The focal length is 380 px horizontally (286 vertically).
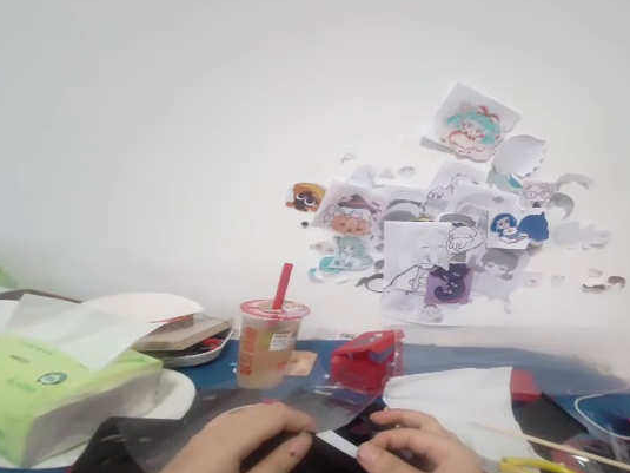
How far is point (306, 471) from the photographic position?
24.8cm

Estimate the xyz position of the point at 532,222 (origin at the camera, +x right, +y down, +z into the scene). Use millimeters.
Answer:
(383, -34, 593)

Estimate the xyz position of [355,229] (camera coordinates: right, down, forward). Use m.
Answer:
(0.074, -0.016, 0.663)

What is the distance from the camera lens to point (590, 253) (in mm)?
604

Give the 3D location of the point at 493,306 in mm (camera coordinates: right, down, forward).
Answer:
(339, 178, 655)

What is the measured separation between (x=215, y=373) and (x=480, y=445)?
0.358m

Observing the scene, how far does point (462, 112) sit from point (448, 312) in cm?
47.1

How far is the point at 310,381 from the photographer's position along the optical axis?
1.808 ft

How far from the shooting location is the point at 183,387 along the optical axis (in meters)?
0.502

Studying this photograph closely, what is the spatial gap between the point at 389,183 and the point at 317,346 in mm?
381

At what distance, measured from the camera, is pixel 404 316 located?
2.216ft

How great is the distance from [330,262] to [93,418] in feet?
1.264

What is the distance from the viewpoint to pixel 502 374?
1.408ft

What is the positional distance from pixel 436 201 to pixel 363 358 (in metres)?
0.360

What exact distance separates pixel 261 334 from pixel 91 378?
0.167 metres

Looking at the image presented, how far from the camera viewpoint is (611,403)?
453mm

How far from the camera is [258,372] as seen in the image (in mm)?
517

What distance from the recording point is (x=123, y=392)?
43.1 cm
